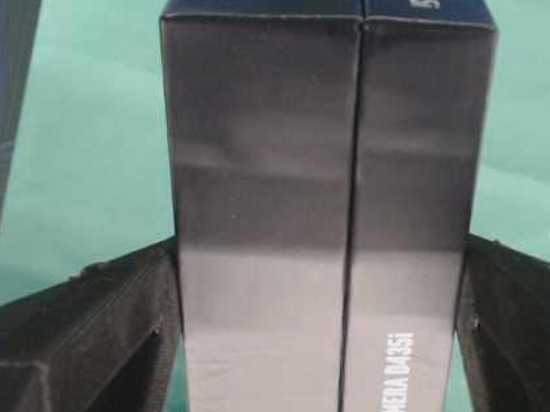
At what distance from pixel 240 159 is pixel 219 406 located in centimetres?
5.3

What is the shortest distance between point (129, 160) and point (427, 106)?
42.7cm

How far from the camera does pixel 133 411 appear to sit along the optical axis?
0.128m

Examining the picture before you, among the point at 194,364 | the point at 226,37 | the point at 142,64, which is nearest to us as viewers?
the point at 226,37

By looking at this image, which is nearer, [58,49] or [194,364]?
[194,364]

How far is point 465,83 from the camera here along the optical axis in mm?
126

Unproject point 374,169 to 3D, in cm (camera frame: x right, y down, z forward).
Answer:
(1.6, -0.6, 13.5)

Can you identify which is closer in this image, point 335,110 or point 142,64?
point 335,110

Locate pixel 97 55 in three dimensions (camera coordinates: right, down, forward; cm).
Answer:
(-10.7, -9.1, 52.7)

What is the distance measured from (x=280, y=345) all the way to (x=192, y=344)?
0.62 inches

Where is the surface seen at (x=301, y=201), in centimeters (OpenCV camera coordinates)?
(0.4, -0.1, 13.8)

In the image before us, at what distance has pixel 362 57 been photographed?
4.92 inches

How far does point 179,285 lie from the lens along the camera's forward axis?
147mm

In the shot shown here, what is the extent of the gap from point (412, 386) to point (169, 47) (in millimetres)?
79

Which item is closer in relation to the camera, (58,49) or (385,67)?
(385,67)

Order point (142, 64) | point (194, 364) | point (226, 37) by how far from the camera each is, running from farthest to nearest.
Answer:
point (142, 64), point (194, 364), point (226, 37)

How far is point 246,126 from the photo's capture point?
13.1 cm

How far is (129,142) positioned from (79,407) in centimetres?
44.3

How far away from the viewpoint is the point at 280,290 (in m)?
0.148

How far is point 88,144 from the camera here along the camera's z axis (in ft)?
1.781

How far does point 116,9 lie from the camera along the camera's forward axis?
0.516 meters

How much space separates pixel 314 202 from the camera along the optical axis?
13.8cm

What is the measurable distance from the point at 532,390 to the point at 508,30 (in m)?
0.399
